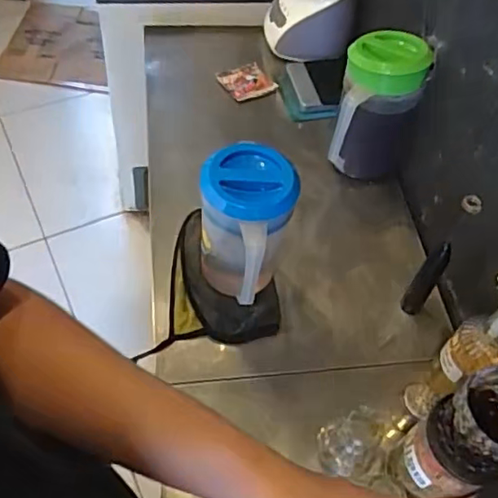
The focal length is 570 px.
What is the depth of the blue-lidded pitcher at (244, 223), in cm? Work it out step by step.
Endpoints: (263, 143), (213, 288)
True size ≈ 21.6 cm
Size in pixels = √((263 - 213)² + (288 - 143)²) = 153 px
Distance = focal length × true size / size in pixels = 570 × 21.6 / 153 = 80.5 cm
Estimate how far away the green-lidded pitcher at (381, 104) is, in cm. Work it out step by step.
Endpoints: (395, 29), (367, 180)
True size ≈ 25.9 cm
Size in pixels = √((395 - 367)² + (180 - 29)²) = 154 px
Distance = focal length × true size / size in pixels = 570 × 25.9 / 154 = 95.9 cm
